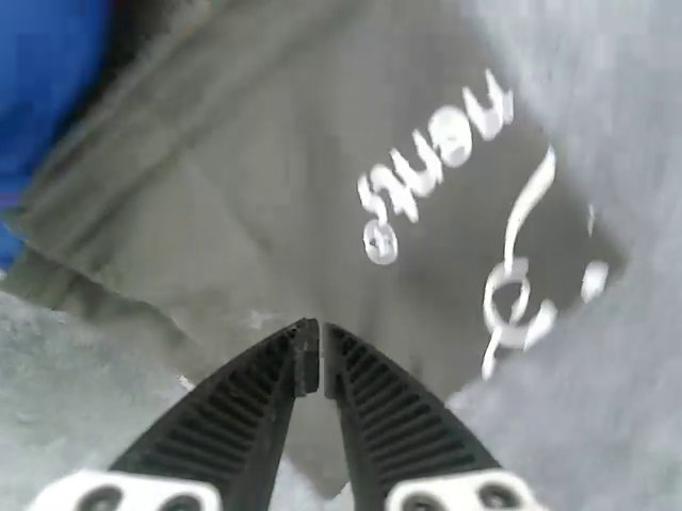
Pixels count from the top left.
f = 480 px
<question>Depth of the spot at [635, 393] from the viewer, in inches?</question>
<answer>Roughly 8.5 inches.</answer>
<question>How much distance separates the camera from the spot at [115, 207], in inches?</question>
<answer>Roughly 6.8 inches.</answer>
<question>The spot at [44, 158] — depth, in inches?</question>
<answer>Roughly 6.1 inches.</answer>
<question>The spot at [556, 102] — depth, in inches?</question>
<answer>Roughly 6.9 inches.</answer>
